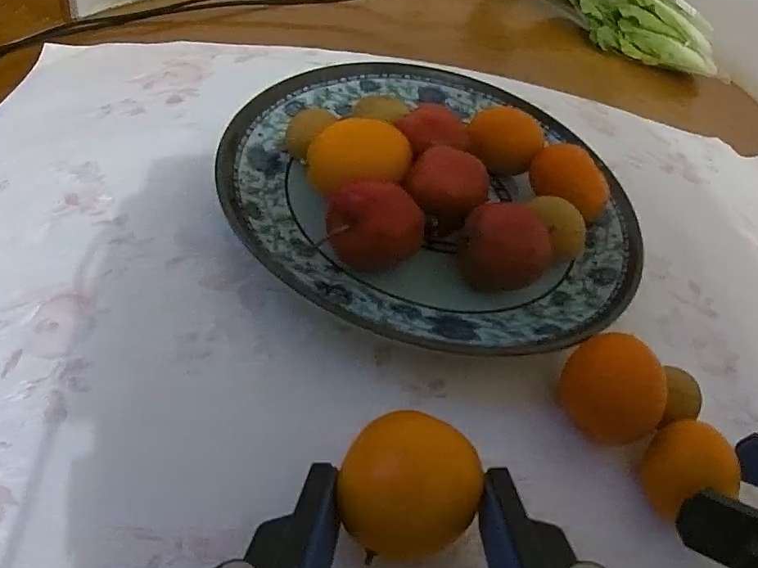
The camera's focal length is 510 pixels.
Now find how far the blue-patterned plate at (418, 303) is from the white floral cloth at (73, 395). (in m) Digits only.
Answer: 0.115
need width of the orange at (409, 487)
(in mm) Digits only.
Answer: 32
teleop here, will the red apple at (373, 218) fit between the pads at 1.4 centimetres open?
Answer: no
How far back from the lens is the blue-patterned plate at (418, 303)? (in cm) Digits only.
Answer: 16.6
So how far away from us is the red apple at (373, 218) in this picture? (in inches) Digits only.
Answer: 5.9
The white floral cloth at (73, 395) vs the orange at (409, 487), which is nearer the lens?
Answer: orange
